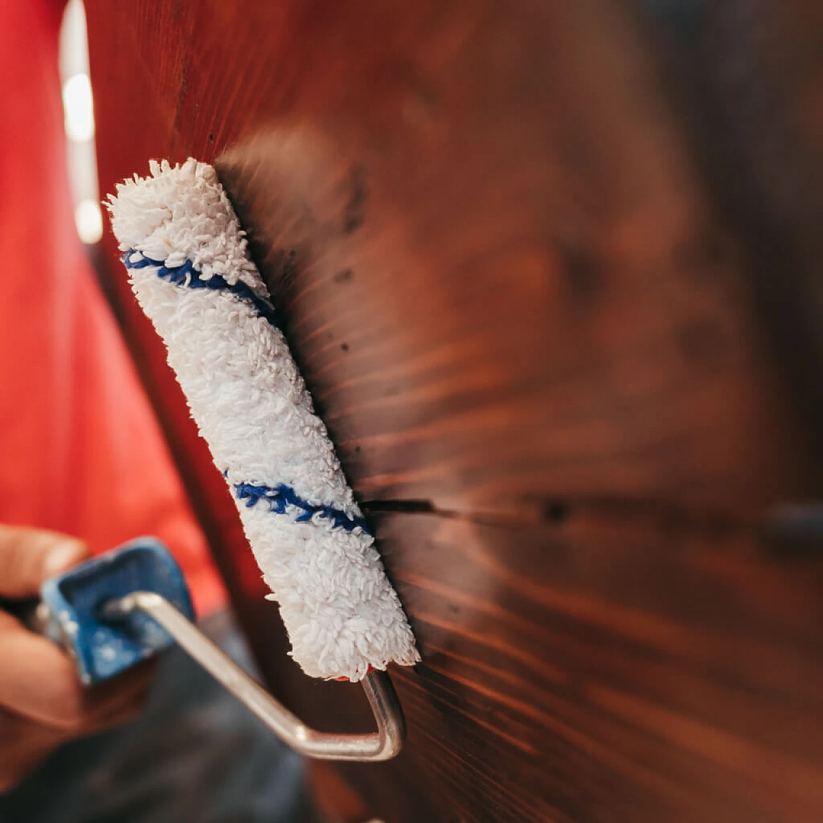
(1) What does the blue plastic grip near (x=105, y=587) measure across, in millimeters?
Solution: 33 millimeters
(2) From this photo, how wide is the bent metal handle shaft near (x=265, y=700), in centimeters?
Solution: 0.5 centimeters
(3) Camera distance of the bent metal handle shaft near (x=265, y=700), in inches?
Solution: 8.2 inches
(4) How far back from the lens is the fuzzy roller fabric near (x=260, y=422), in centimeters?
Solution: 17.3 centimeters
